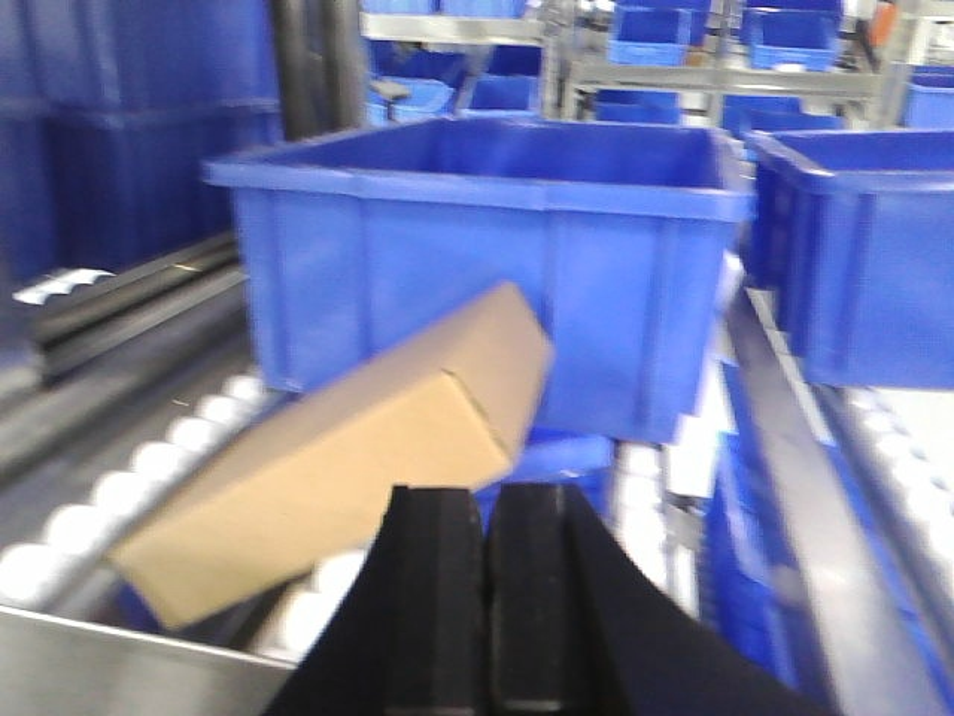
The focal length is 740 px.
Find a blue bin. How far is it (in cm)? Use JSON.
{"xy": [492, 245], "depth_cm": 45.3}
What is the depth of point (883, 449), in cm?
51.2
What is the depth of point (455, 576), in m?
0.09
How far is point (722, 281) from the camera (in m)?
0.43
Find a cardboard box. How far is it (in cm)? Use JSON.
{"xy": [340, 454], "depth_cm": 32.9}
